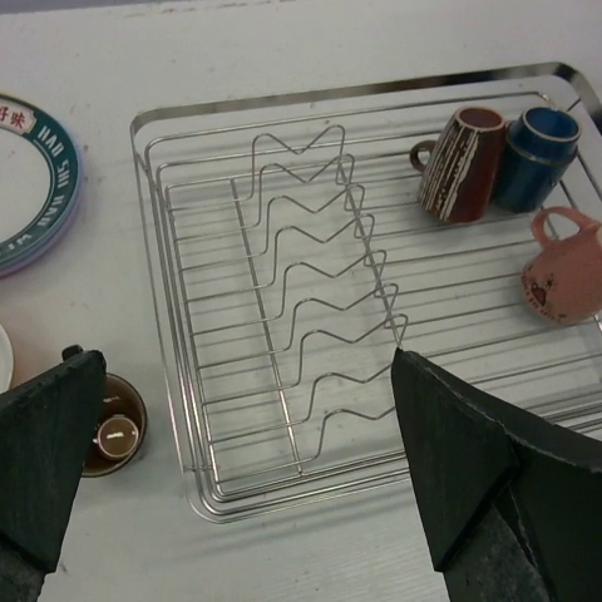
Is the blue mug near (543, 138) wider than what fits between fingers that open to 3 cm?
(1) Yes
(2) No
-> (1)
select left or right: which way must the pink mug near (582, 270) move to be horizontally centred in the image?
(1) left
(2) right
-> (1)
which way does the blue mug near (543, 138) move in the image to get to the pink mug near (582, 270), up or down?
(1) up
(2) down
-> (2)
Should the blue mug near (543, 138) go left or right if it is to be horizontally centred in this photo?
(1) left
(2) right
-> (1)
